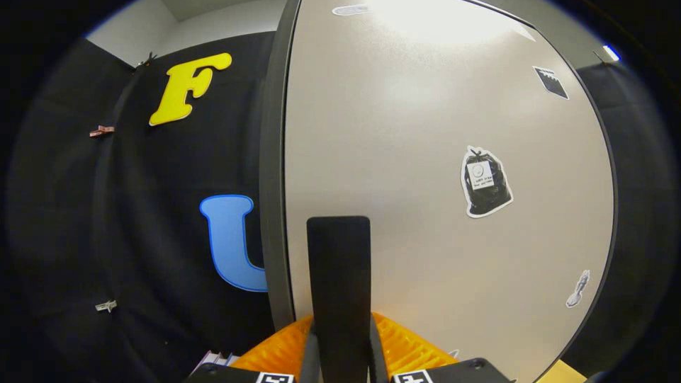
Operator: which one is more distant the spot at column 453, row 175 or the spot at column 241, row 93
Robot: I'd go with the spot at column 241, row 93.
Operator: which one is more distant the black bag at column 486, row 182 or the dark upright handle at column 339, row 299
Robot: I'd go with the black bag.
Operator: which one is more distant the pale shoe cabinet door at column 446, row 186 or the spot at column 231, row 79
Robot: I'd go with the spot at column 231, row 79.
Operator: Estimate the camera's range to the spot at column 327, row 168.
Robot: It's about 14.1 cm away.
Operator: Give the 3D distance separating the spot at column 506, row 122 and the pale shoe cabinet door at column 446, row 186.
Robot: Somewhere around 8.8 cm.
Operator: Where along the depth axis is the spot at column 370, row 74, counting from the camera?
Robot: It's about 14.7 cm away.
